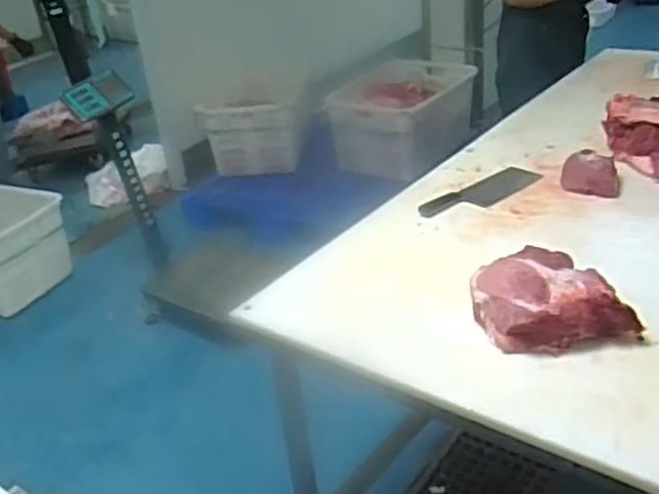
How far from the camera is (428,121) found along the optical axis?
284.6 centimetres

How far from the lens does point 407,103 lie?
281.6 centimetres

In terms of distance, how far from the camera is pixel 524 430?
41.90 inches

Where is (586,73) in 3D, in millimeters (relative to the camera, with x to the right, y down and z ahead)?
(748, -505, 2144)

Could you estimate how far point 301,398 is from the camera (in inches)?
61.40

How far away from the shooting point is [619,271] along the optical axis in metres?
1.30

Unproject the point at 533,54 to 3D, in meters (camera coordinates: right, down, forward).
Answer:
(0.652, -0.616, 2.348)

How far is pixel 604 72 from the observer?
7.063 ft

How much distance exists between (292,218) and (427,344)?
181.6cm

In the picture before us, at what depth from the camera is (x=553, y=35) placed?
2.29m

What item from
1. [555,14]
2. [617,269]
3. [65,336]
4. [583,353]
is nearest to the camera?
[583,353]

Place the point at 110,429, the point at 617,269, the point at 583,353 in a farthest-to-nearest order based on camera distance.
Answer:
the point at 110,429 > the point at 617,269 > the point at 583,353

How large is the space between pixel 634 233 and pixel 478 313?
1.362ft

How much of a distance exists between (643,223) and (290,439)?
0.85 m

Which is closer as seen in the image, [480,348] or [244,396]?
[480,348]

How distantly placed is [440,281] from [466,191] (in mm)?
384

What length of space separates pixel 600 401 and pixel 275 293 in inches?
23.52

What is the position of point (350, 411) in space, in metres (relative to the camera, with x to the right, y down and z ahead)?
(0.046, 0.353, 1.569)

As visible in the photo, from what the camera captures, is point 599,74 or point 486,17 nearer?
point 599,74

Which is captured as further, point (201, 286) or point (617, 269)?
point (201, 286)

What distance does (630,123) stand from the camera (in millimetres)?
1630

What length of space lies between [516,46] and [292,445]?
4.934 feet

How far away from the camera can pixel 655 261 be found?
1.32 m
